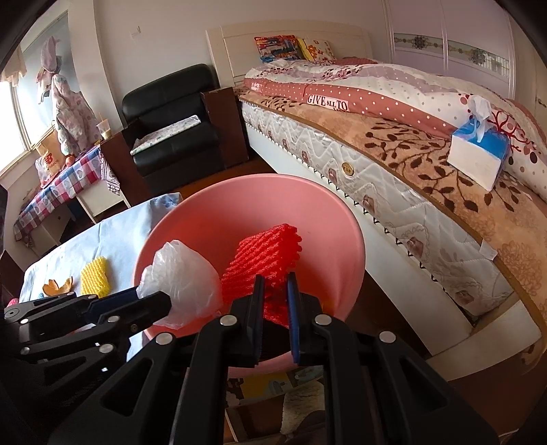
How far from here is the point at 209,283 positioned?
0.140 meters

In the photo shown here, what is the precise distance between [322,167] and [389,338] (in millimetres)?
606

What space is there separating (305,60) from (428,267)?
1.692 meters

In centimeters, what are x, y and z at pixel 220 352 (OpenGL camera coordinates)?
(-1.9, -4.3, -6.1)

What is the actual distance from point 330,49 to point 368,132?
1845mm

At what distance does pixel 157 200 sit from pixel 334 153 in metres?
0.447

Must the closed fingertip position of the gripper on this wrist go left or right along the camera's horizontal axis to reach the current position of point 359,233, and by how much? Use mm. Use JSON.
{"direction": "right", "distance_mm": 69}

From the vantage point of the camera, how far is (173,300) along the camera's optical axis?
0.124 meters

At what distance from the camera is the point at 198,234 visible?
0.882 ft

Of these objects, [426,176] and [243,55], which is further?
[243,55]

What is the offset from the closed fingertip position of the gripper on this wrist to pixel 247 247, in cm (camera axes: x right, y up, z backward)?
(-2.2, 2.1, -2.7)

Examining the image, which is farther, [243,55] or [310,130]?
[243,55]

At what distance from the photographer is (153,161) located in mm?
1091

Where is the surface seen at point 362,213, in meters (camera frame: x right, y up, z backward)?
(0.231, 0.032, -0.520)

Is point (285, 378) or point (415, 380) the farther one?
point (285, 378)

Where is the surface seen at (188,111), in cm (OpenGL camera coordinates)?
(-67.6, 89.8, -137.7)

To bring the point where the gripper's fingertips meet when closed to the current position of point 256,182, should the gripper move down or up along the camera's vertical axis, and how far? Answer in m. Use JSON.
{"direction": "up", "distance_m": 0.091}

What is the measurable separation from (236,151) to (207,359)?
1396 mm

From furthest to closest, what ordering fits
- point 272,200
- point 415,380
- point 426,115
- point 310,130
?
point 310,130 → point 426,115 → point 272,200 → point 415,380

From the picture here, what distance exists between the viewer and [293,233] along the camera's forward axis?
128 millimetres

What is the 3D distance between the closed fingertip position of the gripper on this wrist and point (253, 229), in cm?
18.2

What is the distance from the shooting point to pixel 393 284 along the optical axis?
0.482m

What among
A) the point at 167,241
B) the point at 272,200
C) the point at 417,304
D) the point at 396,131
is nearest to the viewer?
the point at 167,241

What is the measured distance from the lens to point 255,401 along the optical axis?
0.256 m

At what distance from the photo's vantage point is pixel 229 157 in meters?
1.329

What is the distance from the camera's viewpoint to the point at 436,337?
13.63 inches

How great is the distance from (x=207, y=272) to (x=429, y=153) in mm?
403
